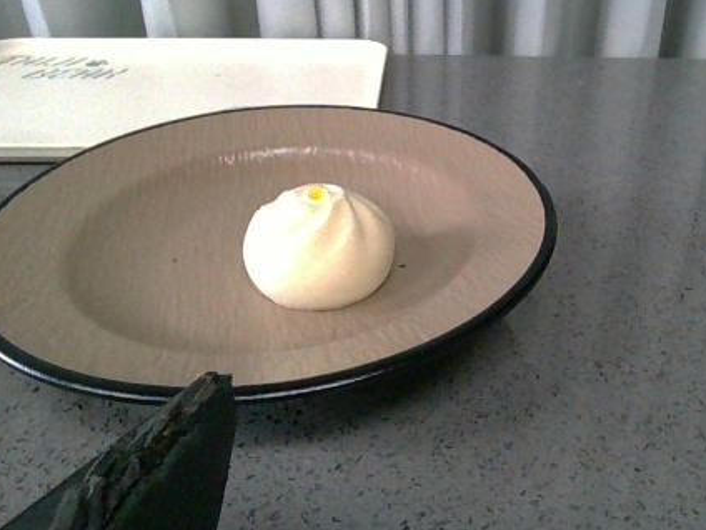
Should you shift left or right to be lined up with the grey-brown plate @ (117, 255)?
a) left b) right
a
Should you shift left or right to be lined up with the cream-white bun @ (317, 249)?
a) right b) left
b
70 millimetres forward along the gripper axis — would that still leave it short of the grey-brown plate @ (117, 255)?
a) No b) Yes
b
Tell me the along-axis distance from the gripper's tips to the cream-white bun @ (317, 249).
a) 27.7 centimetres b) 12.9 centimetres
b
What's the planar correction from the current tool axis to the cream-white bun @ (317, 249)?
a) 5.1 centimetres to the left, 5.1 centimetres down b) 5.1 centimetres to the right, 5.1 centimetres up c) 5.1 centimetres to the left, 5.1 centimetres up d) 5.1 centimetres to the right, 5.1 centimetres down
a
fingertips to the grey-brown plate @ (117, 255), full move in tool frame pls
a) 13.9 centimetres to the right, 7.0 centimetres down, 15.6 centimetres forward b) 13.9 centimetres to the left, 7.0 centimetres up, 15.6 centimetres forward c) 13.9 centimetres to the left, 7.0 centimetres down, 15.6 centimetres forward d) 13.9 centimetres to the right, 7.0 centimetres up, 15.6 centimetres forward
c
